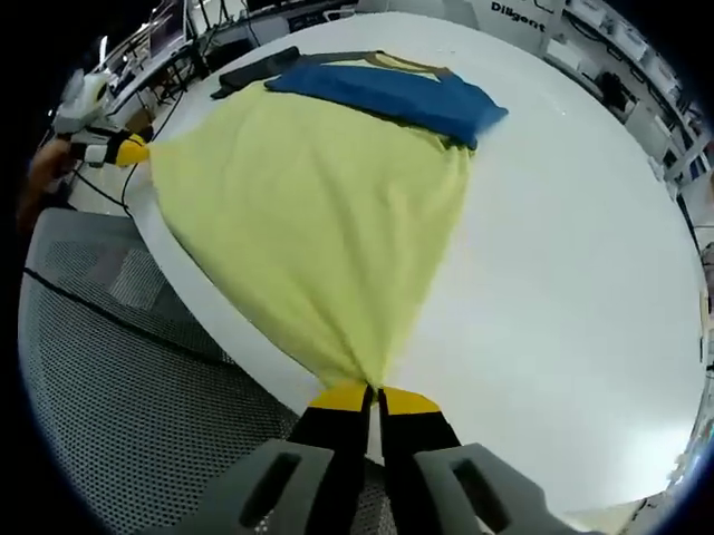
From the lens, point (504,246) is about 15.7 centimeters away.
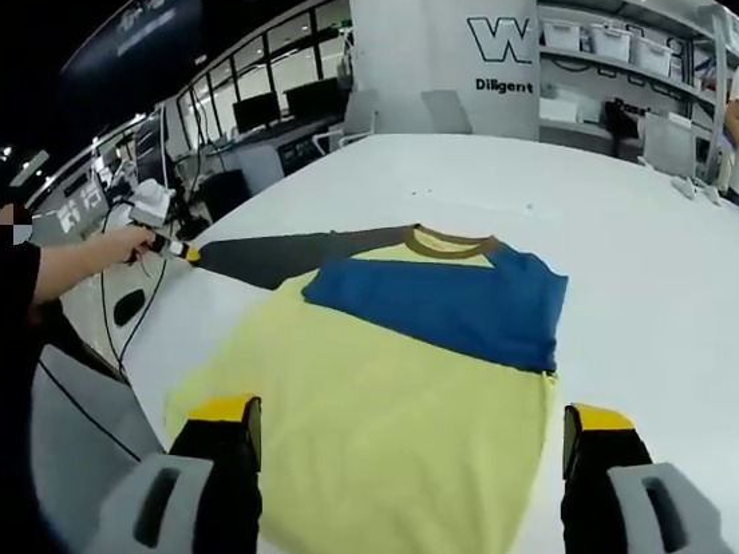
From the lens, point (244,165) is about 222.5 centimeters away.
